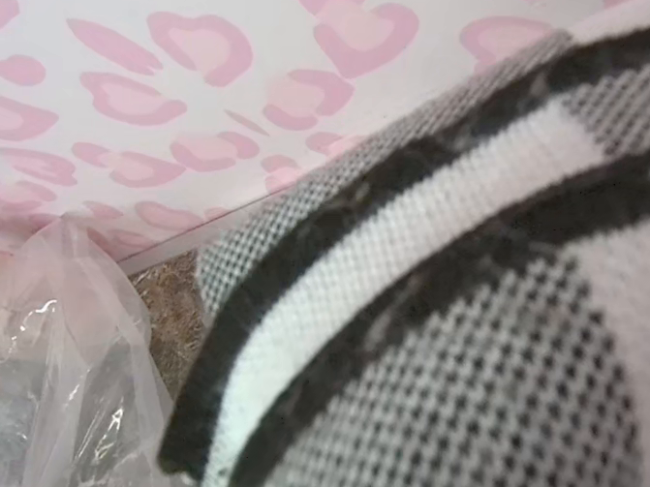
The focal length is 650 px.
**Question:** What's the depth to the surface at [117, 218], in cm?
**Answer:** 65.7 cm.

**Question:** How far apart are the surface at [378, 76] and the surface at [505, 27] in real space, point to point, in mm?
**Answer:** 89 mm.

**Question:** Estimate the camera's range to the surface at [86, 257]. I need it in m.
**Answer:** 0.627 m.

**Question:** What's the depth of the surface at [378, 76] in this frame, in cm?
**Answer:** 41.4 cm.

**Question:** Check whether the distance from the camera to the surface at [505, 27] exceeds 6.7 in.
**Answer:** Yes.

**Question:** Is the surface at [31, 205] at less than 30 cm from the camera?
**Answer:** No.

